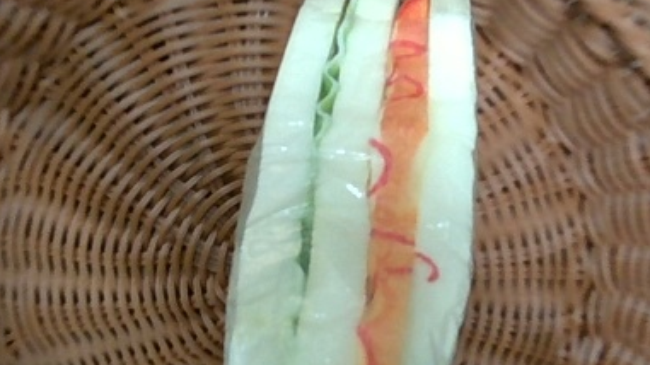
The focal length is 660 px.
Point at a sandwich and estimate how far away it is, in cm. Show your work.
Position in the image: (355, 268)
Endpoints: (232, 272), (469, 284)
Span in pixels = √((469 − 232)² + (284 − 272)²) = 237 px
True span ≈ 4.9 cm
Distance from the camera = focal length × true span / span in pixels = 660 × 4.9 / 237 = 13.6 cm
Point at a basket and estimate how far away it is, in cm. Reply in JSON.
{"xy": [65, 183], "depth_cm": 23.4}
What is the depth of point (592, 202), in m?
0.231
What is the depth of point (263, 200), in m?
0.142
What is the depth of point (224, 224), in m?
0.237
